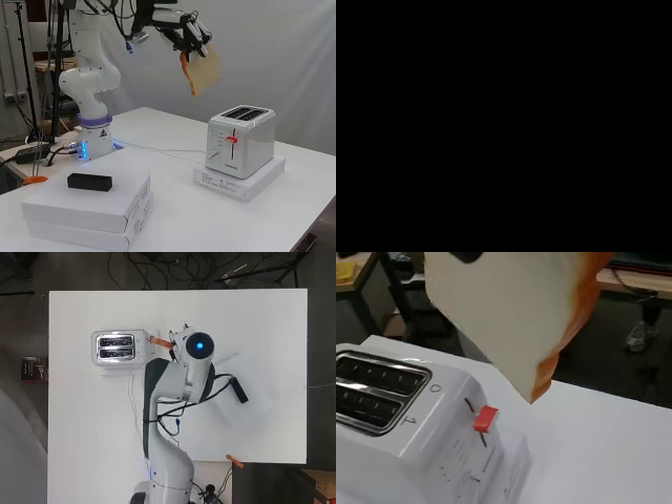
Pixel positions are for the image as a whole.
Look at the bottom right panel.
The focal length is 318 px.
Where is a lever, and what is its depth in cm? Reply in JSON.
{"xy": [485, 419], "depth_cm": 38.5}
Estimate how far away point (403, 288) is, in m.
2.01
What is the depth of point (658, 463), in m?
0.53
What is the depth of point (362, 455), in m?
0.34
